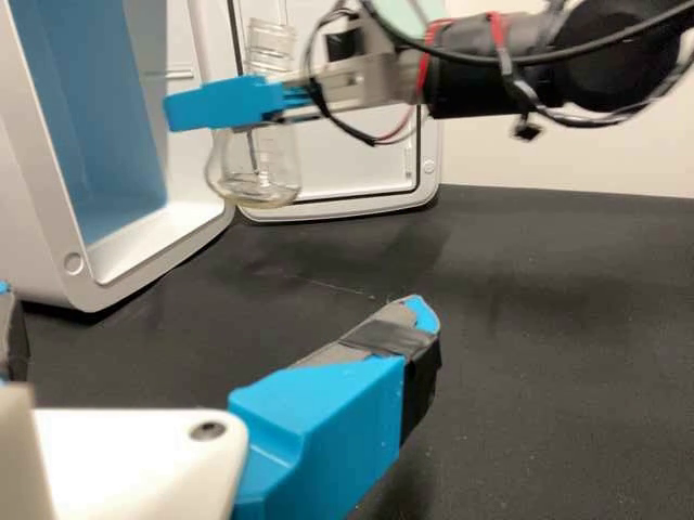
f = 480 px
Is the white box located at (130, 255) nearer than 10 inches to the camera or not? No.
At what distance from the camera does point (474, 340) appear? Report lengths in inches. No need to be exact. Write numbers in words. Fourteen inches.
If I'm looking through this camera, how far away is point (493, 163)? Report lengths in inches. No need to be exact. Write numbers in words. Twenty-seven inches.
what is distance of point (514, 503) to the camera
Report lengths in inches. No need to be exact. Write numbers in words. Ten inches.
